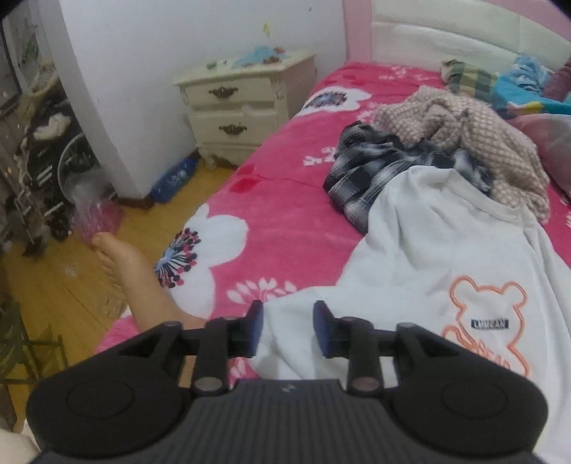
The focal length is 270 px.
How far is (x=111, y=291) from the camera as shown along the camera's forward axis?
95.0 cm

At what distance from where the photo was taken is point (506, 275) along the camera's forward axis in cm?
26.0

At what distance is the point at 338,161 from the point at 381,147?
0.242ft

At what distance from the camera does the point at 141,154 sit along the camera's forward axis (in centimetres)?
114.1

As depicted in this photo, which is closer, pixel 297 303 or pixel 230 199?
pixel 297 303

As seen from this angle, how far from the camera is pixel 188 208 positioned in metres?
1.20

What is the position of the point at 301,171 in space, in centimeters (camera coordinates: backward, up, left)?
(-44.9, 12.9, -2.4)

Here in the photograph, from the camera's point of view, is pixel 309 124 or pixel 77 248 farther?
pixel 77 248

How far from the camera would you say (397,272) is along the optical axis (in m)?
0.27

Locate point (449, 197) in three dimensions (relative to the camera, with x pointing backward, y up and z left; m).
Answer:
(-0.311, 0.067, -0.221)

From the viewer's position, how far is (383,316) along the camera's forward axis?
0.777 ft

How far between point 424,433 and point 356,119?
639mm

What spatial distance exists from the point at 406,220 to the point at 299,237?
0.463ft

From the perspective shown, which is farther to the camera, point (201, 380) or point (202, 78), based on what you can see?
point (202, 78)

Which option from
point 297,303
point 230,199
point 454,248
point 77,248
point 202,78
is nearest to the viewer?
point 297,303

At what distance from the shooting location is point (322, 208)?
1.264 ft

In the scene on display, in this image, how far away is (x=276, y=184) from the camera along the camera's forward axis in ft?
1.43

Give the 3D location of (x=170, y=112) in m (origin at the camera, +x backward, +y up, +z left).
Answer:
(-1.185, 0.710, 0.624)

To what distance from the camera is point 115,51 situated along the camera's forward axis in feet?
2.50

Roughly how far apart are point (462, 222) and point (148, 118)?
136.6 cm

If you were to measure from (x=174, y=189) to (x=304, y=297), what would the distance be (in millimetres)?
1268

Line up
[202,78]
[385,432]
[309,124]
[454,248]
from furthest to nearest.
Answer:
1. [202,78]
2. [309,124]
3. [454,248]
4. [385,432]

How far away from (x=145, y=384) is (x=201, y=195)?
4.213 ft
